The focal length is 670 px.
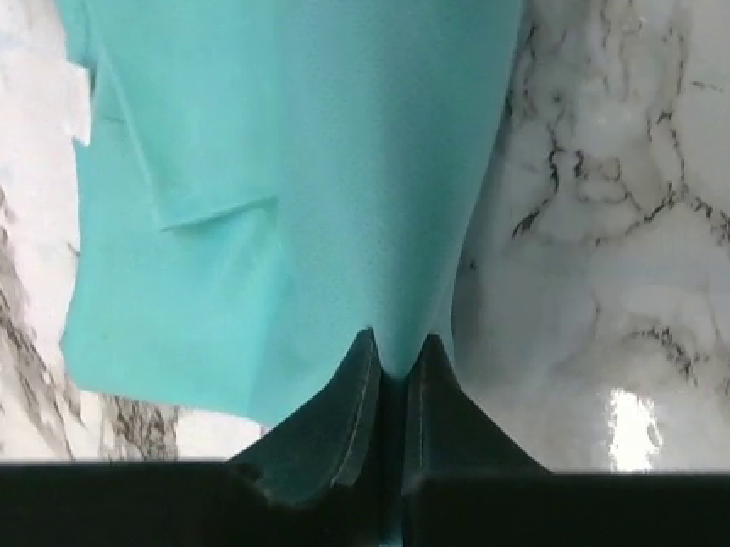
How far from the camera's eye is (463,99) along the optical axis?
0.482 feet

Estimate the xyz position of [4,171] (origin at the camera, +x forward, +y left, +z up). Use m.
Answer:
(0.275, 0.142, 0.040)

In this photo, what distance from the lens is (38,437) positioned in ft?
0.98

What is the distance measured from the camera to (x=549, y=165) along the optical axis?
0.565 feet

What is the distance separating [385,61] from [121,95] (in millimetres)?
125

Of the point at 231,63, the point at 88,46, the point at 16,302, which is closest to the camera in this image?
the point at 231,63

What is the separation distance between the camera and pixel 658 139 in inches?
6.23

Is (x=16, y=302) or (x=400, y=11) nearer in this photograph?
(x=400, y=11)

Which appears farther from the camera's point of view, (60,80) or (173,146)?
(60,80)

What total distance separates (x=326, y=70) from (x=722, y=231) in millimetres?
102

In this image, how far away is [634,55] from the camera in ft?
0.52

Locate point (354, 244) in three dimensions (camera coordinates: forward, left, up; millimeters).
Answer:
(139, 2, 6)

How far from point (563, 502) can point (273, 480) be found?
0.05 m

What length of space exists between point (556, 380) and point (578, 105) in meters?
0.07

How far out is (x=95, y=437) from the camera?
0.28 meters

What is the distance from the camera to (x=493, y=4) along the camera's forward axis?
0.484ft

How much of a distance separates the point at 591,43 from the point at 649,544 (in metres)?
0.16

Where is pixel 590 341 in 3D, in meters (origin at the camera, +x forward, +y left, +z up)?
(0.176, -0.062, -0.019)

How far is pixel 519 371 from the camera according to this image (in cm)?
18.8

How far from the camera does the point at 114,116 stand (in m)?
0.23

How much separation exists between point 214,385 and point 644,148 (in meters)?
0.16

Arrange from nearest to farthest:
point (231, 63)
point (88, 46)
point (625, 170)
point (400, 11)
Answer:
point (400, 11)
point (625, 170)
point (231, 63)
point (88, 46)

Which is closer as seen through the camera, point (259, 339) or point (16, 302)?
point (259, 339)
